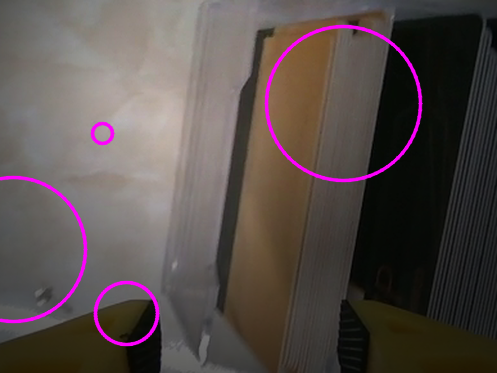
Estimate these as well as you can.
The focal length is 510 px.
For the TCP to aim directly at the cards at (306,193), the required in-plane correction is 13 mm to the right and 8 mm up.
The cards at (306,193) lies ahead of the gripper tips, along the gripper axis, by 33 mm.
